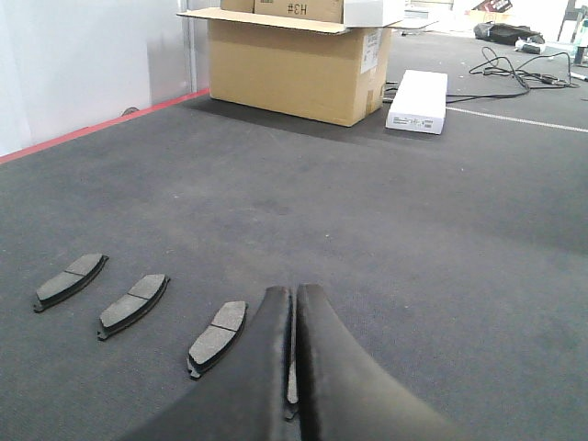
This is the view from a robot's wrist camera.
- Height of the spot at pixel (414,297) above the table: 0.0 cm
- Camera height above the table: 36.3 cm
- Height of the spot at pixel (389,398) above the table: 30.1 cm
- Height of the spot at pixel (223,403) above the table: 30.1 cm
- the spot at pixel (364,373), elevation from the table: 29.9 cm
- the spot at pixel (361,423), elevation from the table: 30.5 cm
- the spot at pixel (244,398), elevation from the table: 30.1 cm
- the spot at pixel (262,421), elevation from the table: 30.4 cm
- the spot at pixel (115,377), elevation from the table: 0.0 cm
